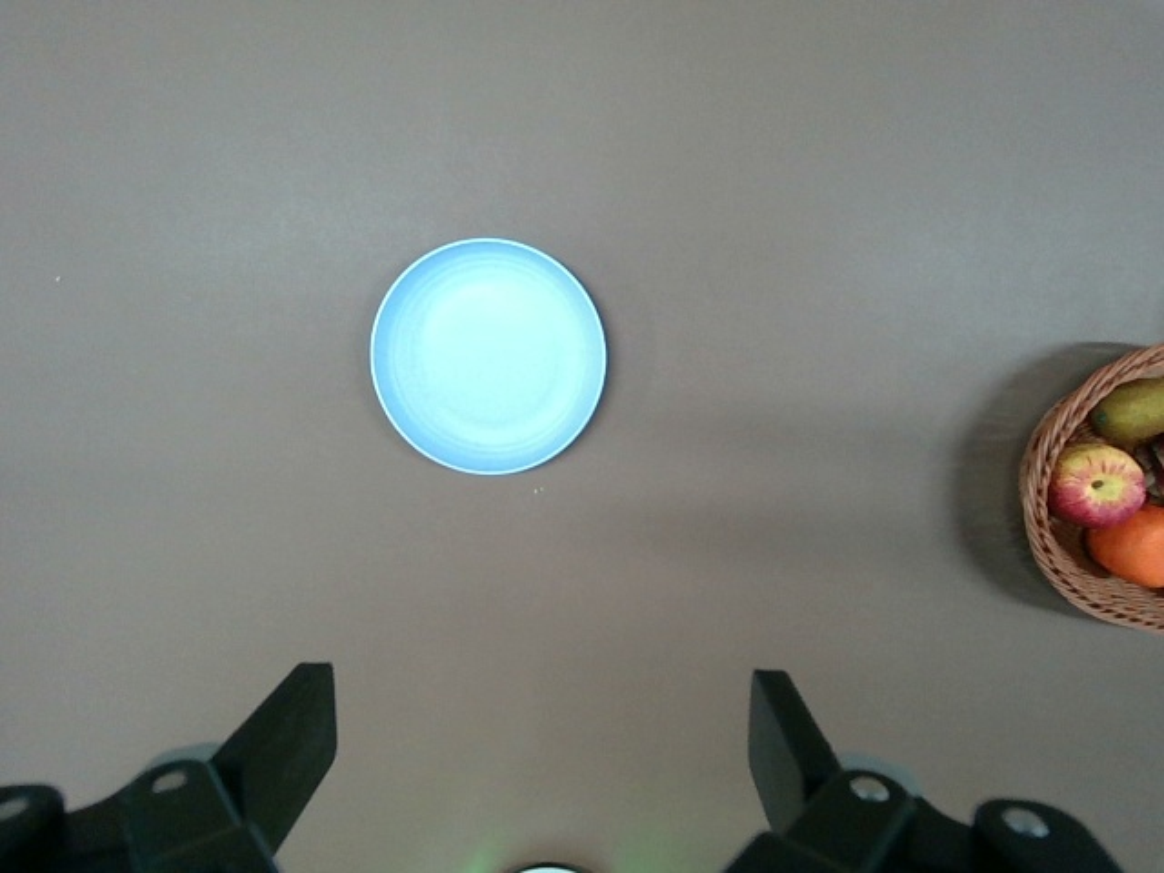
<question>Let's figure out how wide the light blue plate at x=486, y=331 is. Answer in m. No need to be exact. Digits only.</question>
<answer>0.20</answer>
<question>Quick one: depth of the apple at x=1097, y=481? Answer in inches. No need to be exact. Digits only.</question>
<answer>22</answer>
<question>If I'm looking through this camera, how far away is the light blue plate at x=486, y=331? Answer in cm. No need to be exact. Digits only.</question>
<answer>61</answer>
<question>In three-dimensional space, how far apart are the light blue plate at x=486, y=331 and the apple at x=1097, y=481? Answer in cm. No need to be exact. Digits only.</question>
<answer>52</answer>
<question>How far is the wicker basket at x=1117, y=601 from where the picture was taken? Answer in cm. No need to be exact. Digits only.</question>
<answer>60</answer>
